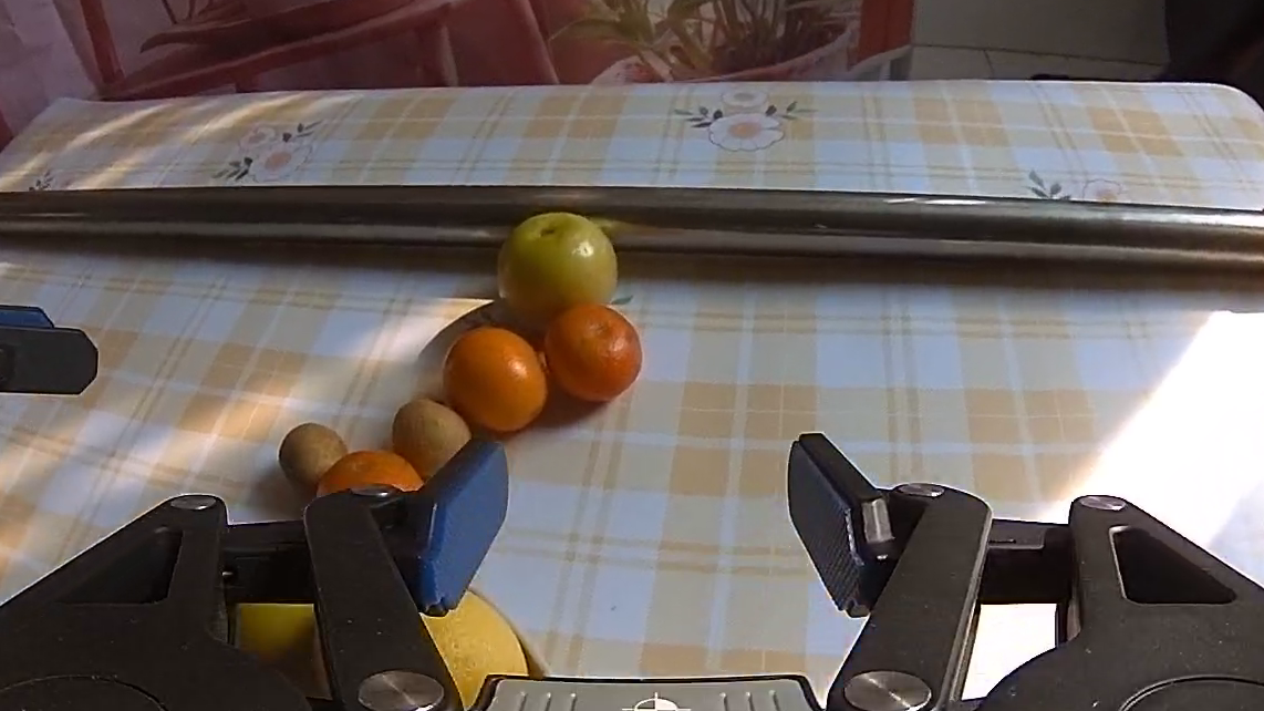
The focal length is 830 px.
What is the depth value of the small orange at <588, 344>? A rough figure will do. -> 29 centimeters
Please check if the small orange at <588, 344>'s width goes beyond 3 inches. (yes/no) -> No
